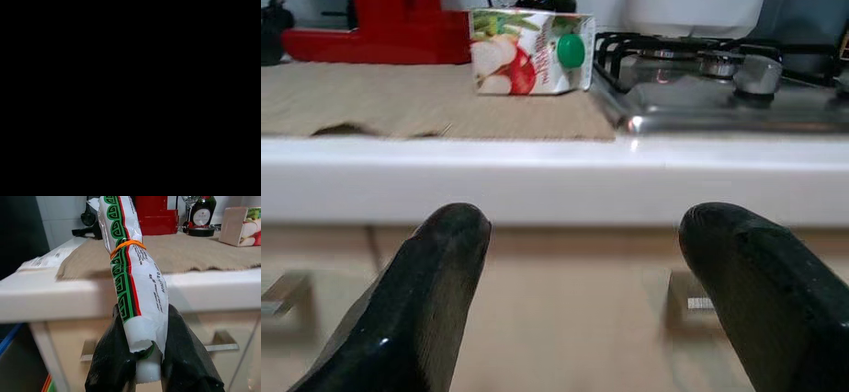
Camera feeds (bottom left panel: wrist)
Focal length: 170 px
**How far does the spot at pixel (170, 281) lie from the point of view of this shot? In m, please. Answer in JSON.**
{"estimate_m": 0.188}

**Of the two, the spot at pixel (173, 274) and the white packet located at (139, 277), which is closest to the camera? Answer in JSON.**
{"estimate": "white packet located at (139, 277)"}

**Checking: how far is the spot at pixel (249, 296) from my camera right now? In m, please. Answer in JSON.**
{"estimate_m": 0.190}

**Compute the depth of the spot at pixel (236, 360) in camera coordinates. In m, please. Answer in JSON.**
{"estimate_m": 0.262}

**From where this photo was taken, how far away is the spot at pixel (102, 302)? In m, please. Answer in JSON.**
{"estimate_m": 0.181}

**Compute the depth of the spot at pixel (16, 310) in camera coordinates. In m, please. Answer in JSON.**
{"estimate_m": 0.178}

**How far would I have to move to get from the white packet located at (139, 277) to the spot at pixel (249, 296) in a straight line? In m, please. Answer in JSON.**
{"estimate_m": 0.178}

